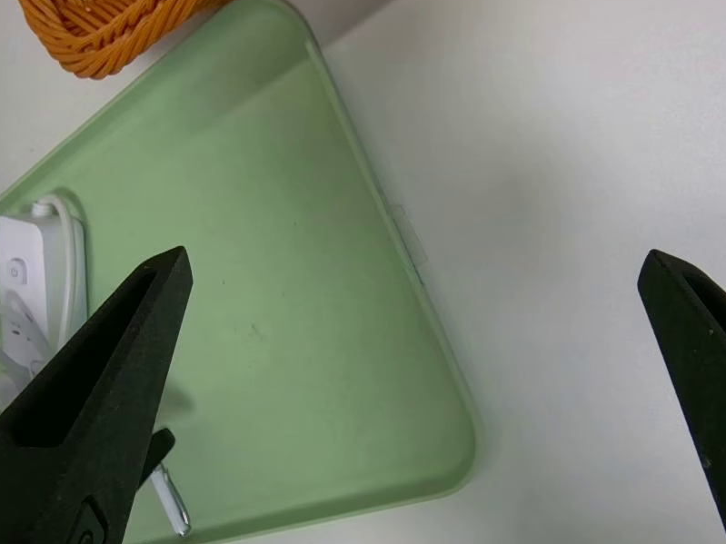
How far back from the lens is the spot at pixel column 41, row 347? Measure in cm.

37.3 centimeters

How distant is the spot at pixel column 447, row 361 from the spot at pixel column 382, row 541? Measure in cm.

11.9 centimeters

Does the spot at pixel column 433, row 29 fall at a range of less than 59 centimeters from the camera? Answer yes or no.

yes

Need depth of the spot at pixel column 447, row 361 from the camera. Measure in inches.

11.3 inches

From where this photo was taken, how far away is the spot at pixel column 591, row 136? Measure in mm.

247 millimeters

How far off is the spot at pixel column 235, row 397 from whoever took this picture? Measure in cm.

35.1 centimeters

